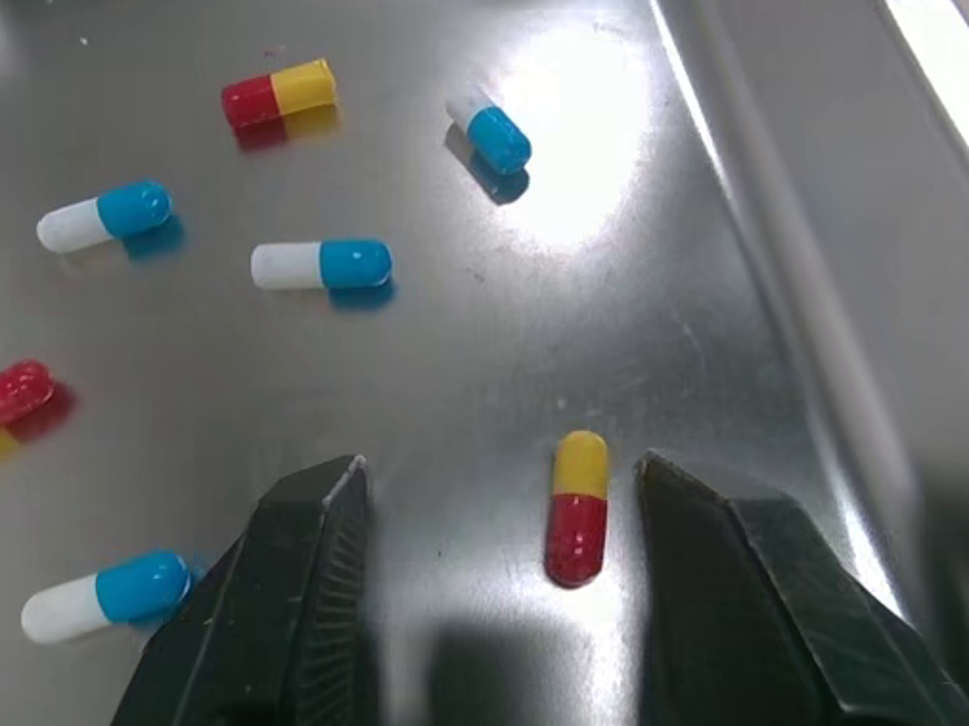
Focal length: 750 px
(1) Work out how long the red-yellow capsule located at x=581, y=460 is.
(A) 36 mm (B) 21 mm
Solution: B
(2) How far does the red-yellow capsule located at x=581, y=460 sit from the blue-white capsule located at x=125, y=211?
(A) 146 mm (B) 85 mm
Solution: B
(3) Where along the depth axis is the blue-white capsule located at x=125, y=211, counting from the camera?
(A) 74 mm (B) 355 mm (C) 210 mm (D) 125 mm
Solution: D
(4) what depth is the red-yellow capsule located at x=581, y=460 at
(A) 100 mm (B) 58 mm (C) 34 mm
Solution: A
